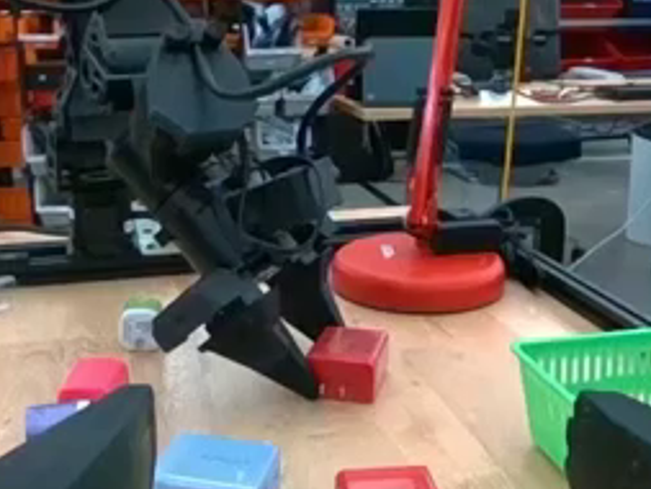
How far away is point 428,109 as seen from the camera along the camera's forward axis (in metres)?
0.70

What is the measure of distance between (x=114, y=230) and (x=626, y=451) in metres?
0.68

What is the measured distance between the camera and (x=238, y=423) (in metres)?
0.49

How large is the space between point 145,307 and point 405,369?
7.61 inches

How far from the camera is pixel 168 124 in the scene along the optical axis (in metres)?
0.46

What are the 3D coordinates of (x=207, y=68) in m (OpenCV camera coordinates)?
(-0.070, -0.101, 0.481)

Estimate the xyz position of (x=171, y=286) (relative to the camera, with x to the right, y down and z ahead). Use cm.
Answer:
(-13.5, 3.7, 71.0)

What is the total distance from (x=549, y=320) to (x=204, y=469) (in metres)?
0.35

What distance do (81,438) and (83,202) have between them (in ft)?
2.15

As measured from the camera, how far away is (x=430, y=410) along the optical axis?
508mm

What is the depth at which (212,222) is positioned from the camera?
0.51 meters

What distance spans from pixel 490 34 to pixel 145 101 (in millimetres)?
2630

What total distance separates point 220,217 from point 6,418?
0.18 metres

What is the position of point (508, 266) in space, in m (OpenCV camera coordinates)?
(0.158, 0.020, 0.740)

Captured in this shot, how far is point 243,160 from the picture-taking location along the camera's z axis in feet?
1.66

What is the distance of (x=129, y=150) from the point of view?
49.9 cm

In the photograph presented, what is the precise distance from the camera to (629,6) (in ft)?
16.42

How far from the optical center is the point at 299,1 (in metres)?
2.30
